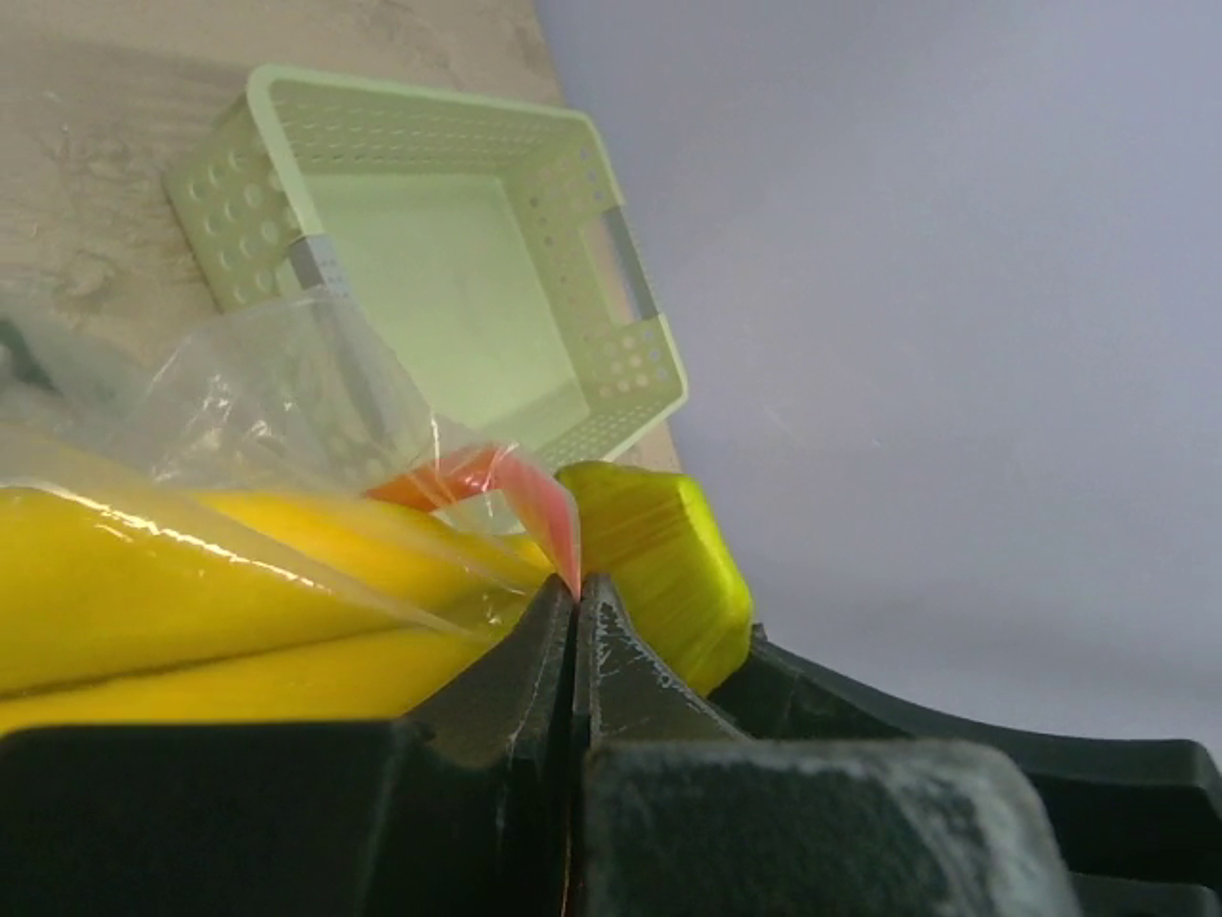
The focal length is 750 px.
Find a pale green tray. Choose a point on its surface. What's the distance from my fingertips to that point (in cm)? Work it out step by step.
Where the fingertips would meet: pixel (579, 590), depth ≈ 14.8 cm
Pale green tray: pixel (468, 211), depth ≈ 49.8 cm
Ahead = object depth - fingertip depth = 49.8 - 14.8 = 35.0 cm
Right of the fingertips ≈ -9.4 cm
Down from the fingertips ≈ -19.5 cm
Total distance = √(ahead² + right² + down²) = √(35.0² + (-9.4)² + (-19.5)²) = 41.2 cm
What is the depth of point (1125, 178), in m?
0.543
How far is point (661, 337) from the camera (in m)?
0.535
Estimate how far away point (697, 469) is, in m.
0.749
